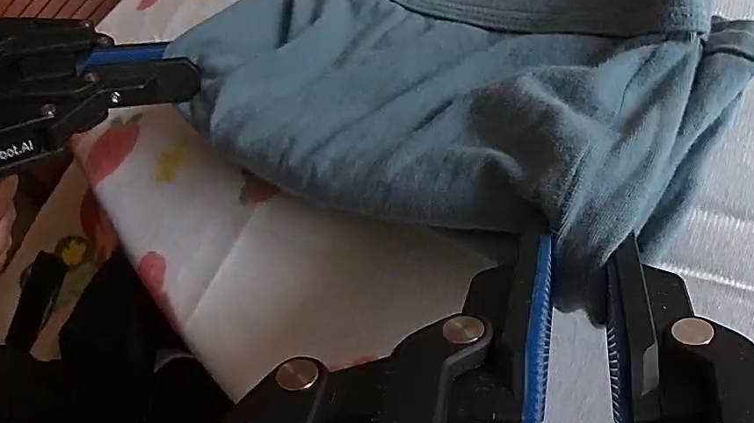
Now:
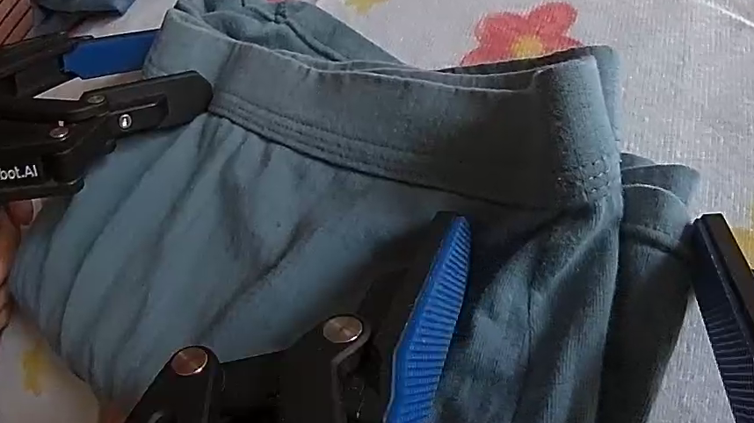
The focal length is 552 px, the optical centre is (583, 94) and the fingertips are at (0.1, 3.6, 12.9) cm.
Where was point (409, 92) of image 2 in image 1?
out of view
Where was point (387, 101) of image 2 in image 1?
out of view
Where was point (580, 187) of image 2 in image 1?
[678, 19]
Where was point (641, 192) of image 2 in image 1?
[727, 33]
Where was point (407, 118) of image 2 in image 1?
out of view
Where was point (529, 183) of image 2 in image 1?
[639, 21]
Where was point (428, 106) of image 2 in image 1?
out of view
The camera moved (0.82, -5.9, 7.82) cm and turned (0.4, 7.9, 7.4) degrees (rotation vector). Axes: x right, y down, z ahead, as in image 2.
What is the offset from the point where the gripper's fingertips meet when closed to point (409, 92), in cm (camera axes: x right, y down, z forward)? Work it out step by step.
Match in image 1: out of view, so can't triangulate
Depth ≈ 15.5 cm
Right of the camera = (x − centre x) × depth / focal length = (409 − 583) × 15.5 / 552 = -4.9 cm
Down from the camera = (y − centre y) × depth / focal length = (92 − 94) × 15.5 / 552 = -0.1 cm
Offset = (right, down, depth) − fingertips = (-4.9, -0.1, 15.5) − (0.1, 3.6, 12.9) = (-5.0, -3.7, 2.6) cm
Between the fingers? no
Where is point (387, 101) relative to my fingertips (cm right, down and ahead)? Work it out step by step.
Match in image 1: out of view, so can't triangulate
Depth ≈ 15.7 cm
Right of the camera ≈ -5.8 cm
Down from the camera ≈ 0.2 cm
Offset = (right, down, depth) − fingertips = (-5.8, 0.2, 15.7) − (0.1, 3.6, 12.9) = (-5.9, -3.4, 2.8) cm
Between the fingers? no
